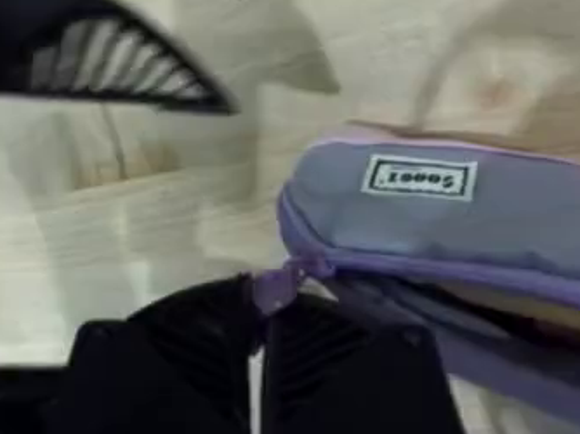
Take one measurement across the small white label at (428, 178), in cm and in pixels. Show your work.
Actual span ≈ 4.0 cm
Opposite edges: (364, 173), (475, 182)
Span in pixels = √((475 - 364)² + (182 - 173)²) = 111 px
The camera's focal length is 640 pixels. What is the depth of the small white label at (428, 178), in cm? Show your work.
Depth = focal length · actual span / span in pixels = 640 · 4.0 / 111 = 23.1 cm
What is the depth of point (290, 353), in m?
0.150
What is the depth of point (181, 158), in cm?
34.1
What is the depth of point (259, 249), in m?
0.331
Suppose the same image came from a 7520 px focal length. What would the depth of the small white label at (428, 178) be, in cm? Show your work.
Depth = focal length · actual span / span in pixels = 7520 · 4.0 / 111 = 271.0 cm
